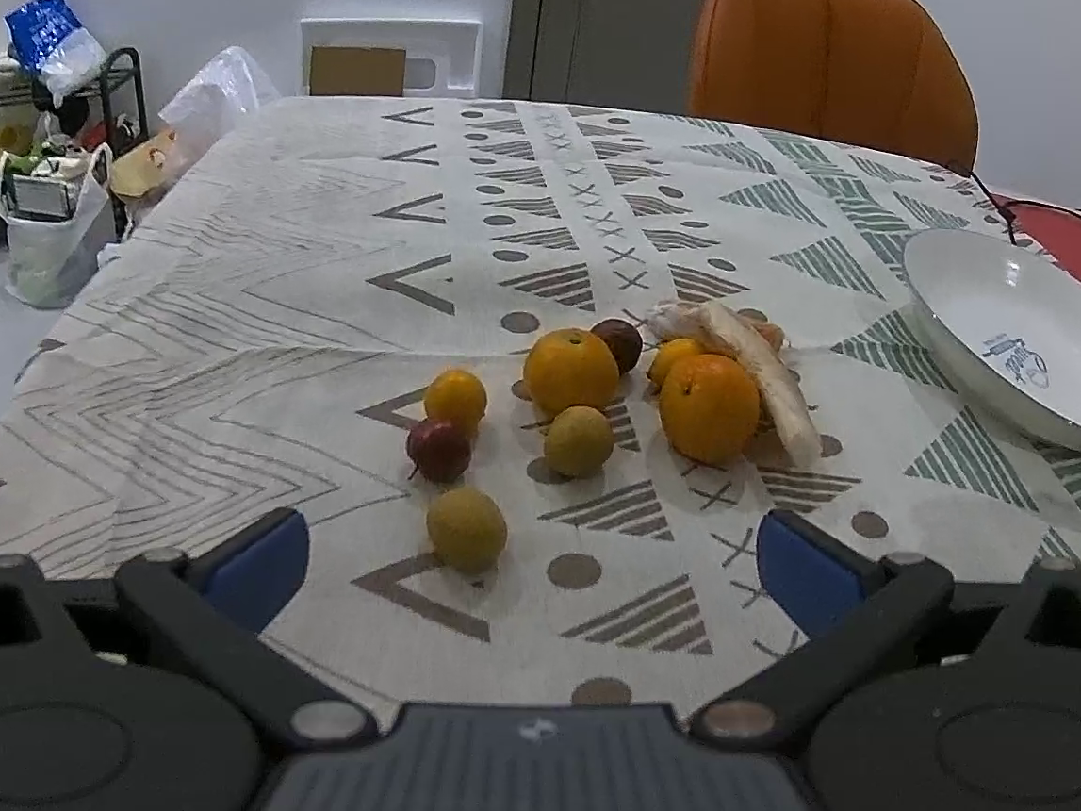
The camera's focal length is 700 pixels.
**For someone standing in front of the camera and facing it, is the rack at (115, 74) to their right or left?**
Right.

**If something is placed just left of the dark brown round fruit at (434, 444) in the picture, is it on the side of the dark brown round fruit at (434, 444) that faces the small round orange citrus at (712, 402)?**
No.

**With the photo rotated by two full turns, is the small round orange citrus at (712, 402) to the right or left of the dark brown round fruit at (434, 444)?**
Right.

